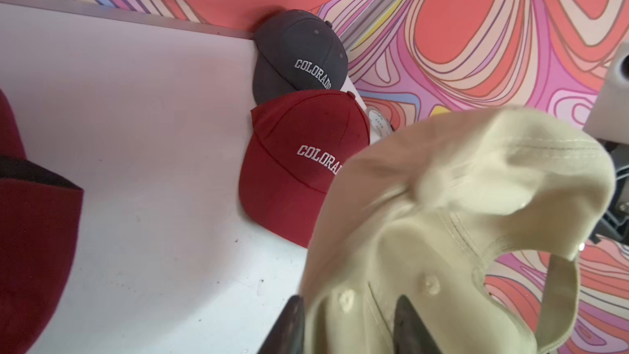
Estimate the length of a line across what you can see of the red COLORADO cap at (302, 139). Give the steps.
Physical span ≈ 20.4 cm
Edges: (254, 220), (332, 90)
Span in the image = √((332 − 254)² + (220 − 90)²) = 152 px
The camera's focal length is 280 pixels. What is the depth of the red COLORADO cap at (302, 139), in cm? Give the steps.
Distance from the camera = focal length × physical span / span in the image = 280 × 20.4 / 152 = 37.6 cm
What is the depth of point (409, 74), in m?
0.75
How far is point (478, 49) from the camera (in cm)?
65.7
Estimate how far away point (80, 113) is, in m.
0.27
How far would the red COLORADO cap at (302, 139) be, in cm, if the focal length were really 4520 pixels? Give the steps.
Distance from the camera = focal length × physical span / span in the image = 4520 × 20.4 / 152 = 606.6 cm
